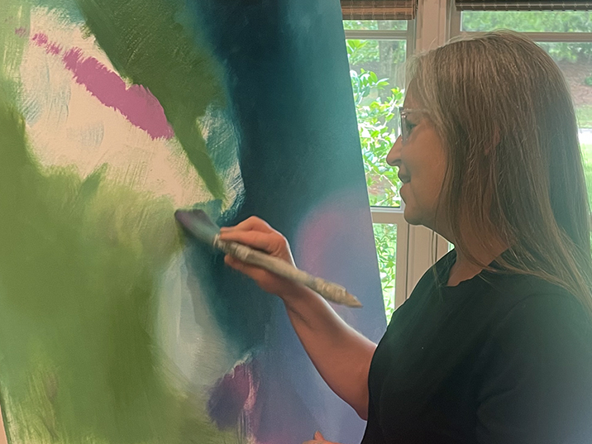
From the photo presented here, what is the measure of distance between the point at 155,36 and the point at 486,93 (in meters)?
0.40

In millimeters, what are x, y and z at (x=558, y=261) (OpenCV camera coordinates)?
(289, 44, 747)

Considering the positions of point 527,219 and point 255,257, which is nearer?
point 527,219

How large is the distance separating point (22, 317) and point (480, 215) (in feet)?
1.65

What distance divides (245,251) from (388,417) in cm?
28

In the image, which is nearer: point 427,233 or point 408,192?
point 408,192

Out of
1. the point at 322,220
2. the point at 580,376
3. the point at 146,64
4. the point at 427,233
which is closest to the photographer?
the point at 580,376

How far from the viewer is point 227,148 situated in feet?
3.16

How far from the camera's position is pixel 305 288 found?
3.29 feet

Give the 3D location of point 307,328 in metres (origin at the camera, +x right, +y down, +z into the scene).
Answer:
(0.02, 0.16, 1.03)

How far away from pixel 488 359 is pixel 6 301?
0.49 meters

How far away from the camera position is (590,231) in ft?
2.65

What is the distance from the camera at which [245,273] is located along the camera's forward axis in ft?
3.12

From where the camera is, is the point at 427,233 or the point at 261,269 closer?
the point at 261,269

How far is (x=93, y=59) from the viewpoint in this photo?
0.74 metres

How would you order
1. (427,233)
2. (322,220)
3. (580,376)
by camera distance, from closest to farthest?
1. (580,376)
2. (322,220)
3. (427,233)

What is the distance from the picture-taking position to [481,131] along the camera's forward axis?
76cm

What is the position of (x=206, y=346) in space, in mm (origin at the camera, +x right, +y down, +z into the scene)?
(-120, 167, 908)

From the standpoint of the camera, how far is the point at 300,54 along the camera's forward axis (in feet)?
3.74

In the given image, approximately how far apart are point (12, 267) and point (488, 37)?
577 millimetres

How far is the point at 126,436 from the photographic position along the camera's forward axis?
784 mm

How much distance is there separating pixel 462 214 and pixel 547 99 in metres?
0.16

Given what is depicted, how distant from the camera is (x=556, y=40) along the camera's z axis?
71.8 inches
